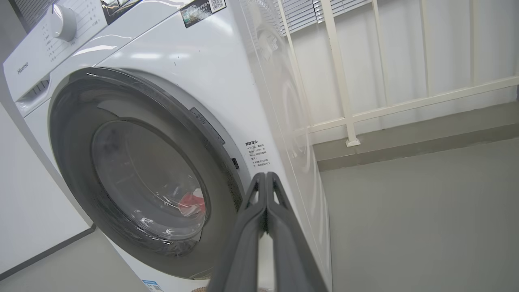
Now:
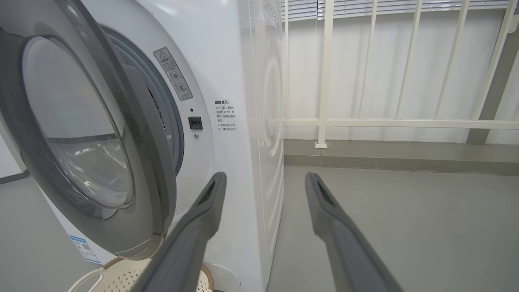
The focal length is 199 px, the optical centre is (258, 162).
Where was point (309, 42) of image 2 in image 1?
[315, 46]
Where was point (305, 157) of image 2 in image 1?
[339, 159]
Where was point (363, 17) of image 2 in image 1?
[364, 6]
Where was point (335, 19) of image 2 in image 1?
[335, 17]
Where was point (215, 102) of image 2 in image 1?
[246, 144]
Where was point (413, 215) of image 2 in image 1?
[476, 197]
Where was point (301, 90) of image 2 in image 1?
[319, 94]
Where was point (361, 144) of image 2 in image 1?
[397, 131]
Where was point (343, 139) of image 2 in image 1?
[376, 130]
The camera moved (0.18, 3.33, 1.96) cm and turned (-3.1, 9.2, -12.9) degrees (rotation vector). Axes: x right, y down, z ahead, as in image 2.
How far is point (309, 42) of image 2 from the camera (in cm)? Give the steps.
In image 1: (315, 46)
Lens distortion: small
Without the rotation = (315, 46) rotated by (3.1, -9.2, 12.9) degrees = (308, 49)
Shift in y = 49 - 42 = 7 px, too small to triangulate
Depth ≈ 113.4 cm
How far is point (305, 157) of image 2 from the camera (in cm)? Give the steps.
In image 1: (339, 159)
Lens distortion: small
Without the rotation = (339, 159) rotated by (3.1, -9.2, 12.9) degrees = (304, 163)
Shift in y = 163 - 157 = 6 px, too small to triangulate
Depth ≈ 117.8 cm
